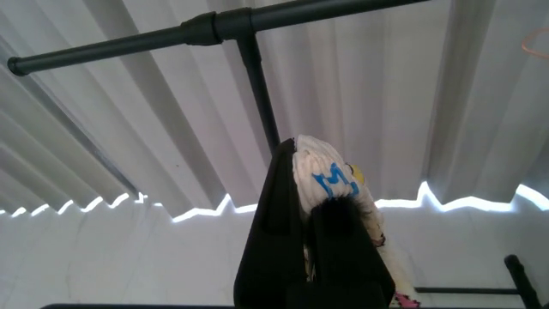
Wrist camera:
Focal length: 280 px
i need the depth for the point at (306, 115)
Answer in a sentence.
The camera is 101 cm from the point at (306, 115).
i need the depth for the point at (444, 257)
Answer in a sentence.
The camera is 111 cm from the point at (444, 257).
i need the depth for the point at (508, 221)
Answer in a sentence.
The camera is 114 cm from the point at (508, 221).
i need the depth for the point at (29, 118)
Answer in a sentence.
The camera is 123 cm from the point at (29, 118).
i need the depth for the point at (151, 257)
Answer in a sentence.
The camera is 140 cm from the point at (151, 257).
